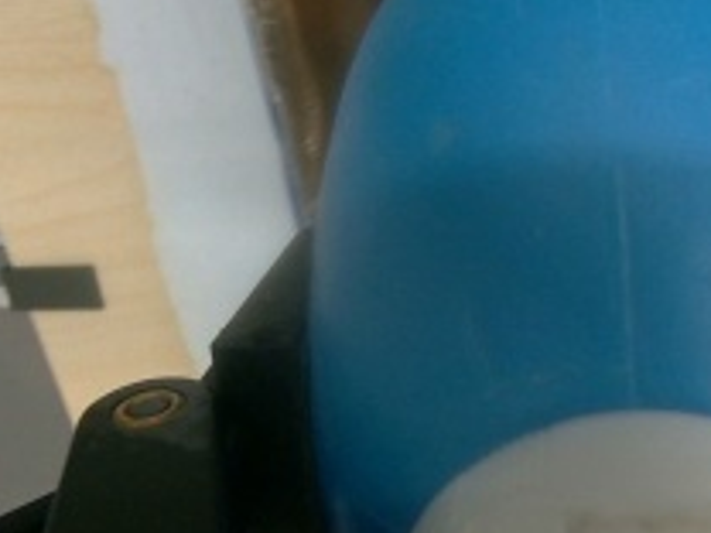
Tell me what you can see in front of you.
I see a large, smooth blue object with a rounded whitish area on it close to my black gripper, with pale wood, a whitish strip and something brown behind.
How far does the camera sit from the blue bottle at column 616, row 206 (metres)?
About 0.063m
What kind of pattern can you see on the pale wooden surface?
The pale wooden surface has a faint, streaky wood grain.
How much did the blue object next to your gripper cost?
I can't tell its price from a photo.
